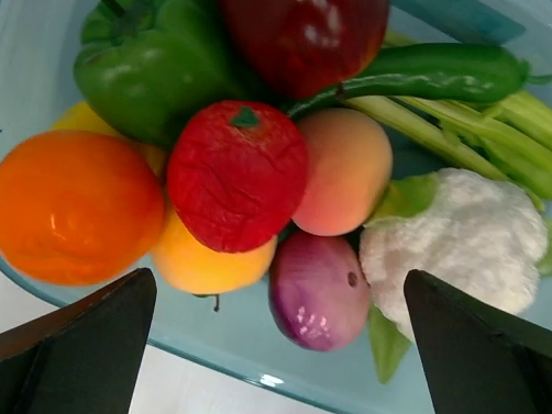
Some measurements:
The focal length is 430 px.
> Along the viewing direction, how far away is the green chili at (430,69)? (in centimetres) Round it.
23
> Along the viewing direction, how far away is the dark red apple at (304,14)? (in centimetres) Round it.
17
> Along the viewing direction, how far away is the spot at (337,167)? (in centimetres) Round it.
23
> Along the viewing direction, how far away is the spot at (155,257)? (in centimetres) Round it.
25
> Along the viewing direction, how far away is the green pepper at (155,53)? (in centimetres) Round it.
19
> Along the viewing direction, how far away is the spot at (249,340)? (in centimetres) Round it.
26
